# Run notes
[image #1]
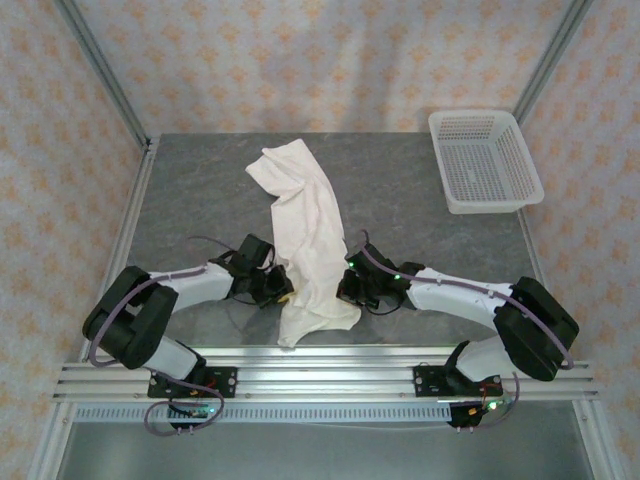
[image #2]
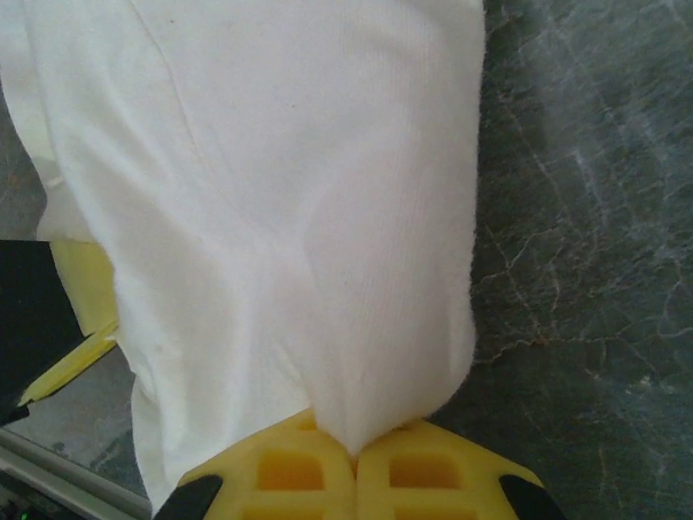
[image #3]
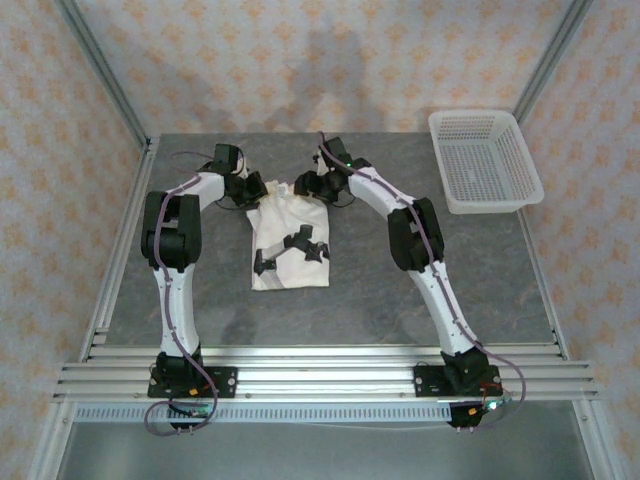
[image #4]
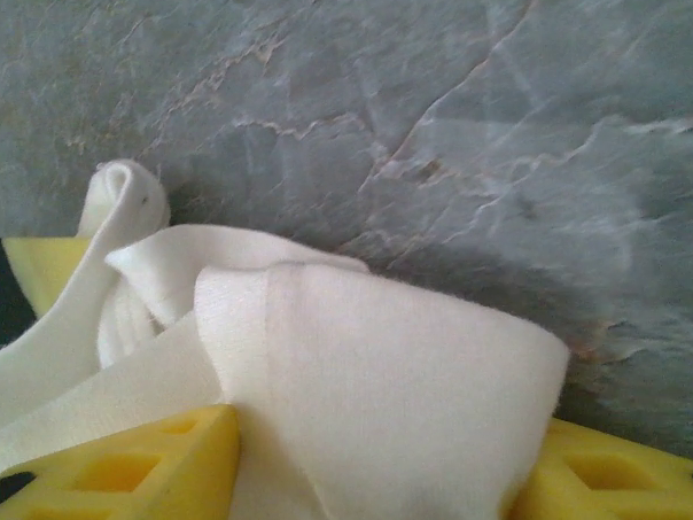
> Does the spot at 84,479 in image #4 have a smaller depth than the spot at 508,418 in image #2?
yes
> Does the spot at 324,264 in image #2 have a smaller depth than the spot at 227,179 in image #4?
yes
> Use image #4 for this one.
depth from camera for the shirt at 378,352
~7.6 centimeters
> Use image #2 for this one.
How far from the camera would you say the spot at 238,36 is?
~12.7 centimeters
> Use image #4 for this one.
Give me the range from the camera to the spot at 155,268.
~11.7 centimeters
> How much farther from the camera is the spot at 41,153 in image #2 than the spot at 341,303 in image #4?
12.7 centimeters
